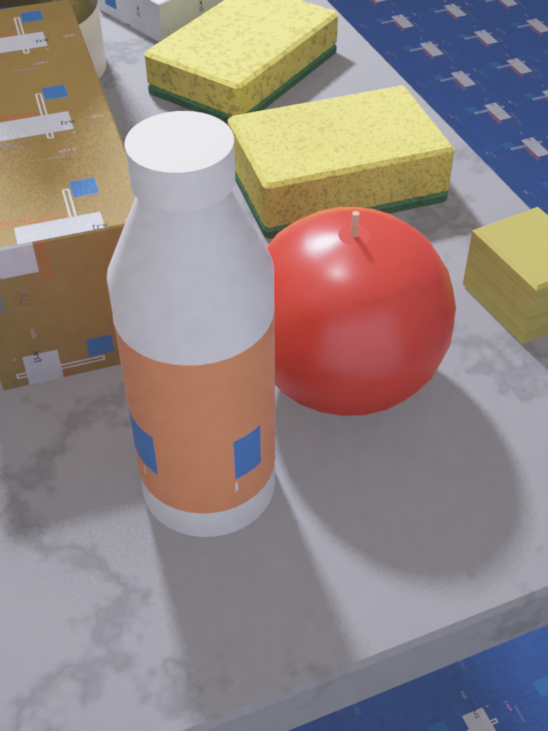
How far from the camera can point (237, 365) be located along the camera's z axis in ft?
0.992

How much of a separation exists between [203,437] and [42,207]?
0.406 feet

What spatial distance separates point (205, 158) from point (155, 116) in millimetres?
26

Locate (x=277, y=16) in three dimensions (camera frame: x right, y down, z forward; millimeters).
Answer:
(2, -211, 587)

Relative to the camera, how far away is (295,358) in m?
0.360

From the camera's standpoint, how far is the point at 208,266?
0.914ft

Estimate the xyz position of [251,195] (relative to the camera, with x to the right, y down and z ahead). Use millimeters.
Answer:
(-11, -85, 489)

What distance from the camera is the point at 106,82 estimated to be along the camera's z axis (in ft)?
1.928

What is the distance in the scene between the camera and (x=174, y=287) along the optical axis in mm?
280

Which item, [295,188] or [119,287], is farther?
[295,188]

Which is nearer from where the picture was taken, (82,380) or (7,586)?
(7,586)

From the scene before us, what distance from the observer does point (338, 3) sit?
8.755 ft

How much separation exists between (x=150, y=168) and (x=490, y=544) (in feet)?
0.630

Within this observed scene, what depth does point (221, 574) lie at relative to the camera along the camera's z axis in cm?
35.1

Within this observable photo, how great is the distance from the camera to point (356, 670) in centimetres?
32.8

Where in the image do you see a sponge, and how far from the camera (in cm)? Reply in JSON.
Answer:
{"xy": [241, 56], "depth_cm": 55.4}

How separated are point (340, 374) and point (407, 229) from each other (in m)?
0.064

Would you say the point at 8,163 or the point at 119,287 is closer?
the point at 119,287
